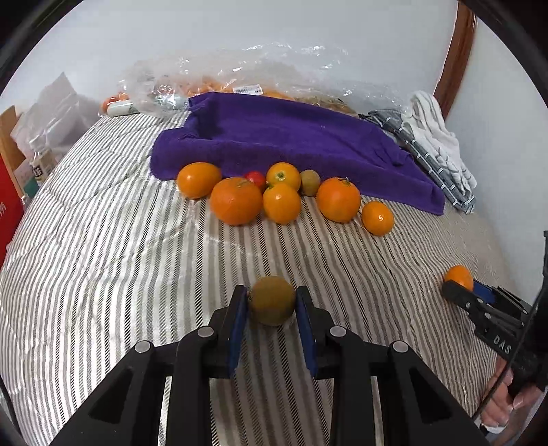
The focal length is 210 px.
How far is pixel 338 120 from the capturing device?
13.35 inches

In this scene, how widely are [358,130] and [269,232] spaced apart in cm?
31.5

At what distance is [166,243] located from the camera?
0.145m

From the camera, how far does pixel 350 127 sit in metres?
0.342

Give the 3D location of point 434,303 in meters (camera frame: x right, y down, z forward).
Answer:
(0.161, 0.064, 0.154)

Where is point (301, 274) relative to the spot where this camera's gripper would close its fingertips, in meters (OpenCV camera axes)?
(0.023, -0.009, 0.020)

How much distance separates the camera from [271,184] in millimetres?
178

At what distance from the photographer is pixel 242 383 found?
0.097 m

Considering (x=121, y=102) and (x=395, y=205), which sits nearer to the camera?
(x=395, y=205)

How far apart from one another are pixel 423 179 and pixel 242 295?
0.996ft

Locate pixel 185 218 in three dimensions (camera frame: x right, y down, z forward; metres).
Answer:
(-0.070, -0.017, 0.163)

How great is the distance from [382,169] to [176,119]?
315mm

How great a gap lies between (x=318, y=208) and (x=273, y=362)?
144 mm

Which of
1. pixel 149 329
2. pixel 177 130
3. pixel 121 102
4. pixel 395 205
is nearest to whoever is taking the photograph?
pixel 149 329

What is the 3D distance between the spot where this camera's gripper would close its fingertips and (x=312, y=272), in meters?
0.040

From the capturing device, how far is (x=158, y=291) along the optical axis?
120mm

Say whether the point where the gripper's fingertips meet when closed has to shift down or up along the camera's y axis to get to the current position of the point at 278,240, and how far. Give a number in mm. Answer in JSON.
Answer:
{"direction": "up", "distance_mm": 33}

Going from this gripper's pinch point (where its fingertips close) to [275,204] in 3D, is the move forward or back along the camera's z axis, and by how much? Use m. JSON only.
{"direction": "forward", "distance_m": 0.028}

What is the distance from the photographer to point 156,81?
0.272 metres

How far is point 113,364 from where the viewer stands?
0.082 metres

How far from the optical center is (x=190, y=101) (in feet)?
0.893

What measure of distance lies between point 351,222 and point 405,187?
0.360 ft

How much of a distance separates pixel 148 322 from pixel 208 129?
0.230 m

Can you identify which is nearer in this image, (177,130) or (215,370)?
(215,370)

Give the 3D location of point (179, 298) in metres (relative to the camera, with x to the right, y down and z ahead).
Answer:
(-0.057, 0.038, 0.121)

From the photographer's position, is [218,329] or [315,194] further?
[315,194]

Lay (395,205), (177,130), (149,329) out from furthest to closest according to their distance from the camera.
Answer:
(395,205) → (177,130) → (149,329)
